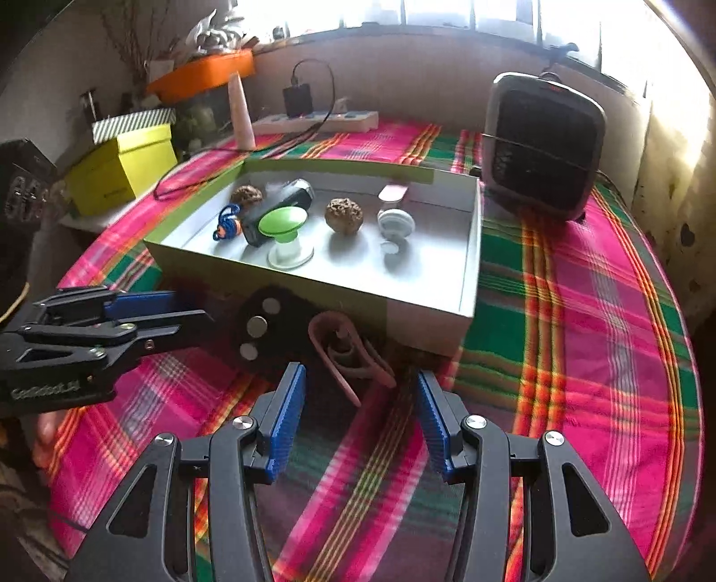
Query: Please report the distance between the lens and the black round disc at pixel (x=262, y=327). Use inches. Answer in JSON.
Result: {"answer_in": 5}
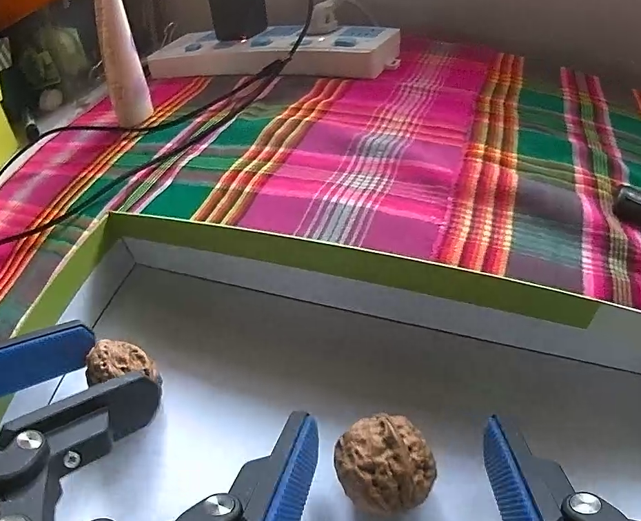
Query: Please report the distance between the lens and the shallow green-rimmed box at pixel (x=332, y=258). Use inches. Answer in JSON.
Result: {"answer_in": 6}
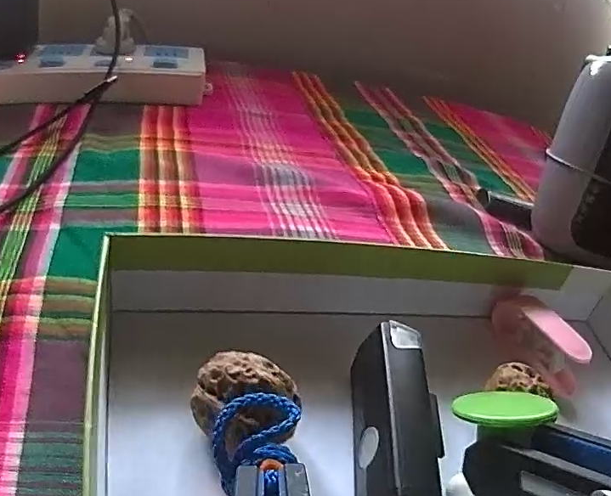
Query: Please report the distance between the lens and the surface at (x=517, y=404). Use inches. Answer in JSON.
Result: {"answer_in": 6}
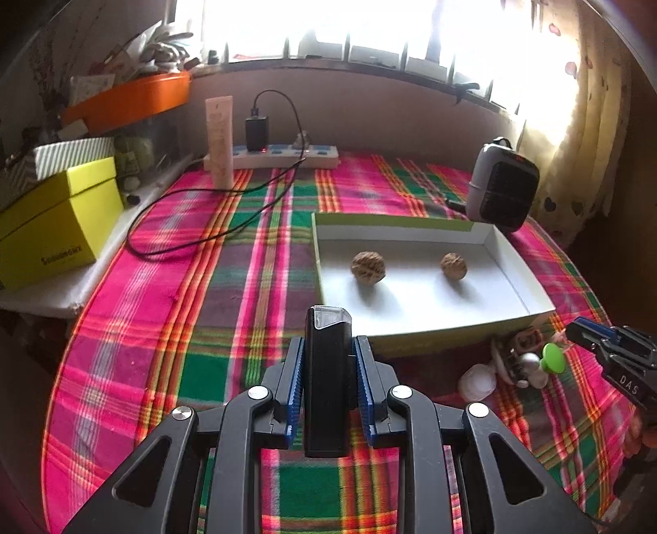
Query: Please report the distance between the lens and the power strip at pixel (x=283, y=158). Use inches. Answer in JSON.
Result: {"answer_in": 16}
